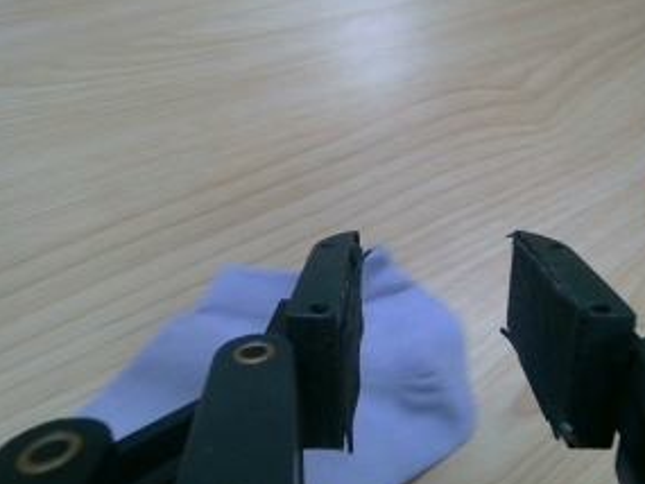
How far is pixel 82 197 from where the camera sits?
202 millimetres

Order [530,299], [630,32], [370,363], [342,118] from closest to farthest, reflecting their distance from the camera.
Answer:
[530,299] < [370,363] < [342,118] < [630,32]

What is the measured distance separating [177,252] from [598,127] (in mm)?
195

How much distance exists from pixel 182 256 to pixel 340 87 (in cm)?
11.0

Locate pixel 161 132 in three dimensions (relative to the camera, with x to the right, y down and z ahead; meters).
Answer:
(-0.068, -0.047, 0.220)

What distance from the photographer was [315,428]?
80 millimetres

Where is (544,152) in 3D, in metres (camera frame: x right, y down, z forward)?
(0.100, -0.040, 0.211)

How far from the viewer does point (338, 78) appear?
23.9 cm

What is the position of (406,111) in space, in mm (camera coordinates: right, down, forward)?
(39, -60, 226)

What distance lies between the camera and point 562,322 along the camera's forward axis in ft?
0.244

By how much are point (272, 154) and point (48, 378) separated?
0.113 metres

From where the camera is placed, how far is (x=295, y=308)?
7.7 cm

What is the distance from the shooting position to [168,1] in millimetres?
272

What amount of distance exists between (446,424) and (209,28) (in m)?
0.221

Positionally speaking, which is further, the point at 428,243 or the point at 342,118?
the point at 342,118

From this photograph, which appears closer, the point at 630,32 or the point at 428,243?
the point at 428,243

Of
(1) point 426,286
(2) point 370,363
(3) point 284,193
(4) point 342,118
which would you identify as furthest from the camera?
(4) point 342,118

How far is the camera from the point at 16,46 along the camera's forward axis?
0.824ft

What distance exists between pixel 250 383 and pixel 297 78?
198mm

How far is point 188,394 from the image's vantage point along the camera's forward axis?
0.139 meters

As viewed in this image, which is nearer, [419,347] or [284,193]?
[419,347]

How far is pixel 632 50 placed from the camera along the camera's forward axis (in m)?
0.250

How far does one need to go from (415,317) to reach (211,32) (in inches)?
7.21
